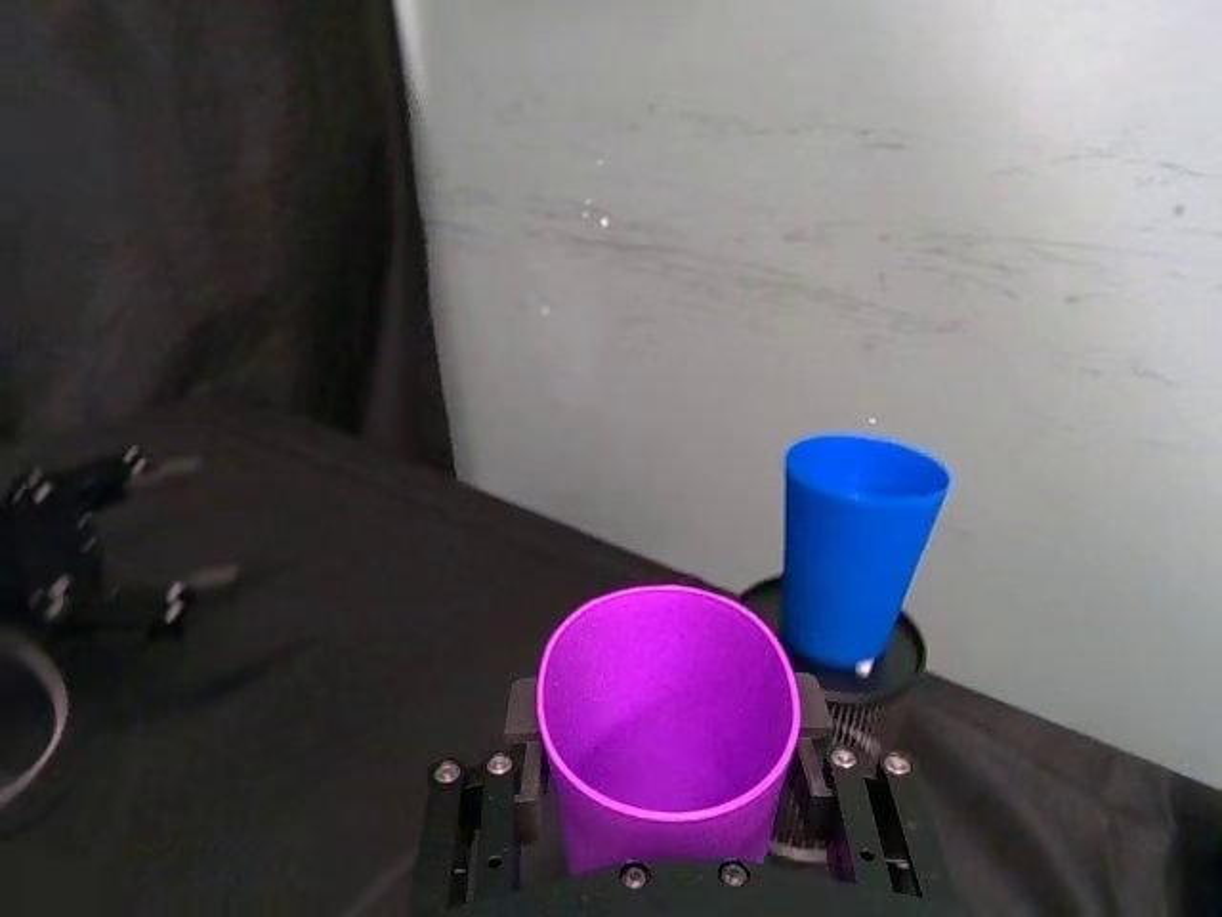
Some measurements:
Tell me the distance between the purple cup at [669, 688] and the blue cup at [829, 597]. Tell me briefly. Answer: Going straight from the purple cup at [669, 688] to the blue cup at [829, 597] covers 0.142 m.
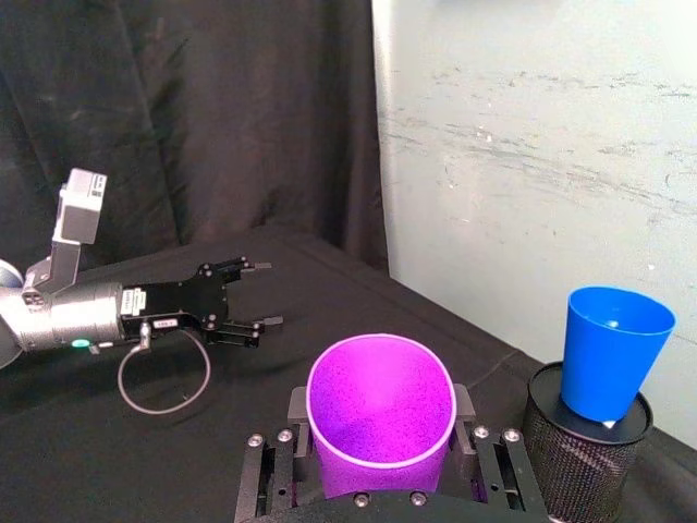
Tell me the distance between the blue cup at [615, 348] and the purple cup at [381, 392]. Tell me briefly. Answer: Going straight from the blue cup at [615, 348] to the purple cup at [381, 392] covers 0.183 m.
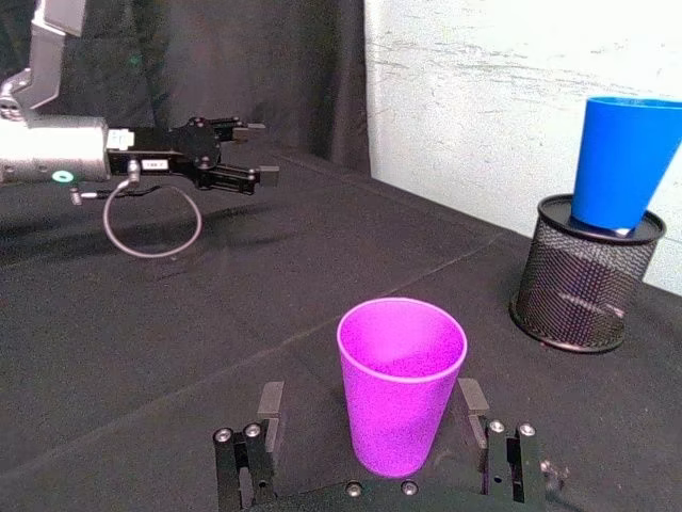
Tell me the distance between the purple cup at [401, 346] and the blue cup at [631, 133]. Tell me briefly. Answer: Going straight from the purple cup at [401, 346] to the blue cup at [631, 133] covers 0.193 m.
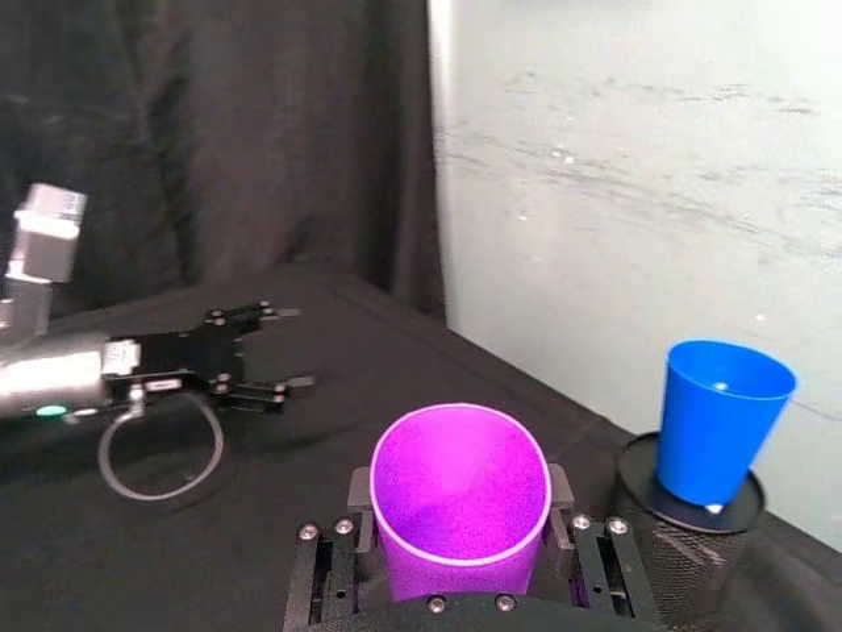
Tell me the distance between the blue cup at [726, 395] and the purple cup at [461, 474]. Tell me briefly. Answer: Going straight from the blue cup at [726, 395] to the purple cup at [461, 474] covers 0.165 m.
